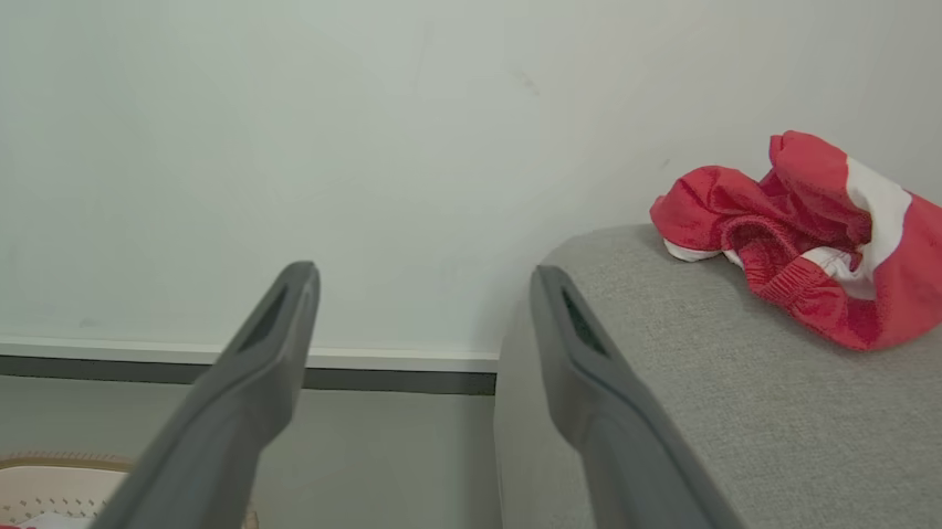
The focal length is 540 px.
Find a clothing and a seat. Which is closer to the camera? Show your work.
Clothing: pixel (820, 246), depth ≈ 32.7 cm
Seat: pixel (831, 424), depth ≈ 25.8 cm
Depths: 25.8 < 32.7
Answer: seat
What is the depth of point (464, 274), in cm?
66.8
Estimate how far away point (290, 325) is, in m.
0.092
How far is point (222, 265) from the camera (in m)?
0.673
